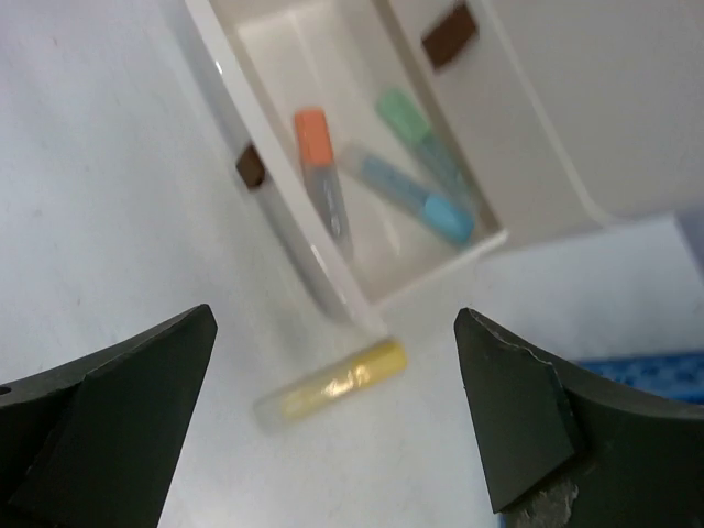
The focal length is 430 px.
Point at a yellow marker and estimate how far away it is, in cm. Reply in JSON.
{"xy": [367, 367], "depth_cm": 31.9}
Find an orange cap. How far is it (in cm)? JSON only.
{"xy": [311, 125], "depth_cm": 31.3}
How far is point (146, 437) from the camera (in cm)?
10.3
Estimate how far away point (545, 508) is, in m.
0.08
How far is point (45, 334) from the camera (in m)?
0.29
